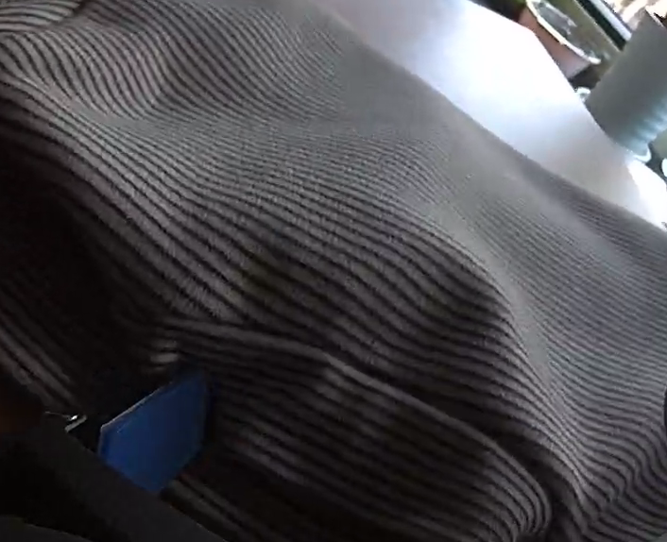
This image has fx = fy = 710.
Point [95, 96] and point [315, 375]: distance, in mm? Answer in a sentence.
The actual distance between point [95, 96] and point [315, 375] is close to 80 millimeters.
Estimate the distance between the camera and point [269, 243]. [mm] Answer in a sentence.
In camera coordinates, point [269, 243] has a depth of 143 millimeters.
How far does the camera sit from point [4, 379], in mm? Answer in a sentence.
In camera coordinates, point [4, 379] has a depth of 140 millimeters.
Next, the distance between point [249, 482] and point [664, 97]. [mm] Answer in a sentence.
The estimated distance from point [664, 97] to point [249, 482] is 1915 millimeters.
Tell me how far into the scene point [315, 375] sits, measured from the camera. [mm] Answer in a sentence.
The distance from the camera to point [315, 375] comes out to 137 millimeters.
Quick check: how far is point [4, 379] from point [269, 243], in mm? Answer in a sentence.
The segment joining point [4, 379] and point [269, 243] has a length of 66 millimeters.
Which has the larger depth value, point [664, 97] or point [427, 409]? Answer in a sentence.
Comparing how far point [664, 97] and point [427, 409] are from the camera, the farther is point [664, 97].
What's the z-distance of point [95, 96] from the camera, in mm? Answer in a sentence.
The camera sees point [95, 96] at a depth of 154 millimeters.
